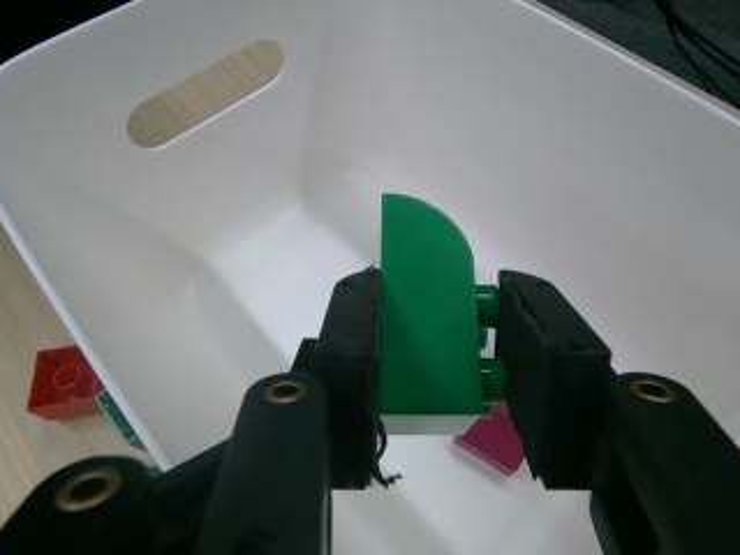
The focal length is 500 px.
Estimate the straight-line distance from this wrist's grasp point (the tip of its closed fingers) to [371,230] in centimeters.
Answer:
20.1

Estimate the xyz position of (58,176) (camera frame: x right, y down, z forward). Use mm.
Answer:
(-124, -40, 206)

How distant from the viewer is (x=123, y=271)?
0.24 metres

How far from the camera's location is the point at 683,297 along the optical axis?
0.20 m

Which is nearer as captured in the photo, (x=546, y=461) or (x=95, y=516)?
(x=95, y=516)

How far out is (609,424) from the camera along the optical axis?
6.8 cm

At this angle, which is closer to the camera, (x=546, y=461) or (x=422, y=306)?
(x=546, y=461)

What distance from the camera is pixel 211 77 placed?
39.9 cm

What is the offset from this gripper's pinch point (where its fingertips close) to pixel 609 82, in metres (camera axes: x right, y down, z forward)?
(0.071, -0.077, 0.063)

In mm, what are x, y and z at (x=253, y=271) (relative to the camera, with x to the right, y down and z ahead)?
(-68, -3, 298)

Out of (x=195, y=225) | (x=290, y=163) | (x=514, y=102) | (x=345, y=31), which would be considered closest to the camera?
(x=514, y=102)

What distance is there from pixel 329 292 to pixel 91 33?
0.16 m

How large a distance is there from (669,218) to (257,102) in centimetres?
19.8

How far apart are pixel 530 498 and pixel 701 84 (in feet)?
4.80

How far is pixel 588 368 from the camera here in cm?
7.1

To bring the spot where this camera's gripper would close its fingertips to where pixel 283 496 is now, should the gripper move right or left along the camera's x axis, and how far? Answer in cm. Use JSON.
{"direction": "left", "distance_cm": 2.4}

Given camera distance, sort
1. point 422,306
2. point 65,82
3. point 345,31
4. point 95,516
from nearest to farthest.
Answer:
point 95,516, point 422,306, point 65,82, point 345,31

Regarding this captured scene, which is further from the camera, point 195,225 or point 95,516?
point 195,225

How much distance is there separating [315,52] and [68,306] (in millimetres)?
186

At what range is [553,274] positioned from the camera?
0.26 m

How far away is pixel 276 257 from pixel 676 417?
26.0cm

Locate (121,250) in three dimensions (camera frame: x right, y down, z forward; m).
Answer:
(-0.117, -0.013, 0.242)

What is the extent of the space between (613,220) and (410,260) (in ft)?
0.46

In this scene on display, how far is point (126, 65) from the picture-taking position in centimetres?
20.4

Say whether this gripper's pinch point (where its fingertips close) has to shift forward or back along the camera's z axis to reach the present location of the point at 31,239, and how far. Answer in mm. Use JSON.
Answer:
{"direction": "forward", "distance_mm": 36}

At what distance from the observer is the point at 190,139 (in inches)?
9.66

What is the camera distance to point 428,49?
232mm
